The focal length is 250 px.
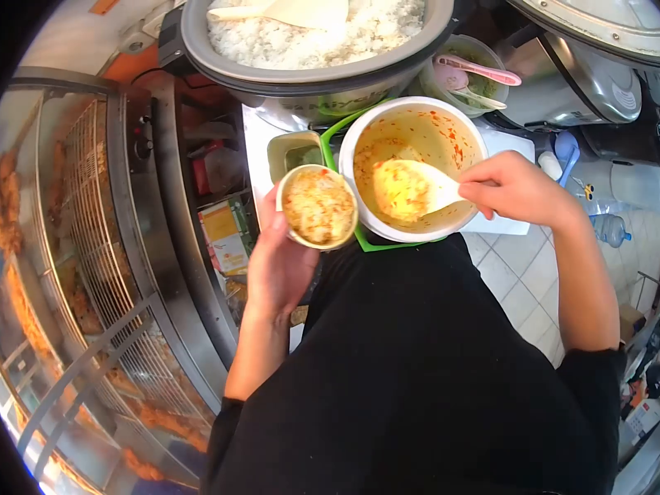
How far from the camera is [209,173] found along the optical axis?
3.761ft

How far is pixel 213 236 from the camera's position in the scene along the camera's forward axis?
1.202m

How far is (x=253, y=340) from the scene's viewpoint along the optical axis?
30.3 centimetres

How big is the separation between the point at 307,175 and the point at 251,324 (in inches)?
7.50

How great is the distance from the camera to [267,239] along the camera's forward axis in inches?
9.45

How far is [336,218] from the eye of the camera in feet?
0.885

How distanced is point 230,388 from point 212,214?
1012 millimetres

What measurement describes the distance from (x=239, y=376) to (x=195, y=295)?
394mm

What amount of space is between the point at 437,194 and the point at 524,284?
1.870 meters

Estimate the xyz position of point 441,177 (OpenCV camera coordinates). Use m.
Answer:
(0.131, -0.085, 0.273)

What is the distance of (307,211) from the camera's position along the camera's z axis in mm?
261

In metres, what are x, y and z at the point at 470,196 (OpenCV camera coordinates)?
(0.153, -0.057, 0.244)

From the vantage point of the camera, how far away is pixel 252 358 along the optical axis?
0.314 meters

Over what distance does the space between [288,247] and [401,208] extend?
0.458ft

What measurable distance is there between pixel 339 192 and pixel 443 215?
0.199 metres

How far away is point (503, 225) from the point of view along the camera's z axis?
2.032 ft

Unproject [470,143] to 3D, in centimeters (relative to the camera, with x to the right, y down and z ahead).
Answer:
(21.2, -16.5, 32.7)

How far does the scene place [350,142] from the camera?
12.56 inches
